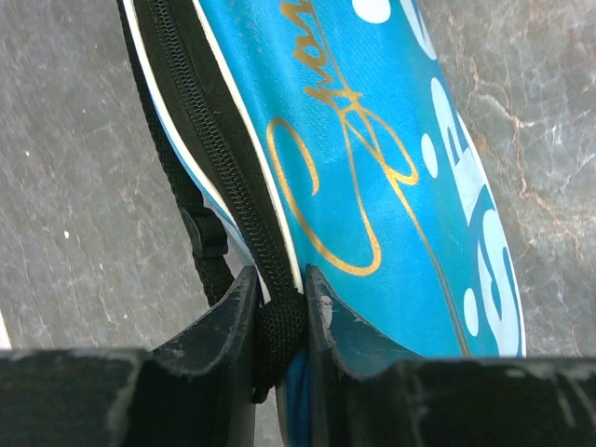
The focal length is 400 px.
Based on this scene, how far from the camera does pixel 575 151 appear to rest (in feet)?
0.880

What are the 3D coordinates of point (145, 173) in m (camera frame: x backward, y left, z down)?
(-0.384, 0.147, -0.048)

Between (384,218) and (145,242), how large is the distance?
0.301 meters

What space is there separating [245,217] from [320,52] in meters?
0.083

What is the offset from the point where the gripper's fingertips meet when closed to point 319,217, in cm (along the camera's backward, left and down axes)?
(-0.3, -1.4, -2.1)

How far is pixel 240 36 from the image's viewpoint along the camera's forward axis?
14.2 cm

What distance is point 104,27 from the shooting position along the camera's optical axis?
0.368m

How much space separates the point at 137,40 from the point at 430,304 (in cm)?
14.6

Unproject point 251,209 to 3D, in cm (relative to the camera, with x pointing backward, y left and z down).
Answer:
(-11.9, 1.4, -0.4)

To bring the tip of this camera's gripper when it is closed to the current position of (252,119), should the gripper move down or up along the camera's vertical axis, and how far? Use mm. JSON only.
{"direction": "up", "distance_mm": 55}

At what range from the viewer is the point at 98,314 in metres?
0.440

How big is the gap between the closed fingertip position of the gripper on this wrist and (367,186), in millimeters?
50

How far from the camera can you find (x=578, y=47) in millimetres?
257

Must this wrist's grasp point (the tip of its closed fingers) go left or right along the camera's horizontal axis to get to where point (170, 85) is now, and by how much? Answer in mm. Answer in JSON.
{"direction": "left", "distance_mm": 33}

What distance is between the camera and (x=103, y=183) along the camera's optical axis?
0.403 m

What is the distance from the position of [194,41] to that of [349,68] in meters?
0.069

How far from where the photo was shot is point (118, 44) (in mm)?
367

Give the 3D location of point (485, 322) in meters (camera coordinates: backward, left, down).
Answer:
(-0.197, -0.091, 0.048)

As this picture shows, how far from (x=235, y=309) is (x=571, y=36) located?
28.3cm

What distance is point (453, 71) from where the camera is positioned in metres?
0.282

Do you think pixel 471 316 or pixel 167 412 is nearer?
pixel 167 412

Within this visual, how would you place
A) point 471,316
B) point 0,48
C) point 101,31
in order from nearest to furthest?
point 471,316 < point 101,31 < point 0,48

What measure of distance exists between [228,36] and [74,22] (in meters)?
0.331

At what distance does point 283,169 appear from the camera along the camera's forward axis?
14.5 cm

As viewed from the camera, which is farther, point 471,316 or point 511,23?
point 511,23

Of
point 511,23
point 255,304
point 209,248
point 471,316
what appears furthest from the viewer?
point 511,23

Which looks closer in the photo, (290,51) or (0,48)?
(290,51)
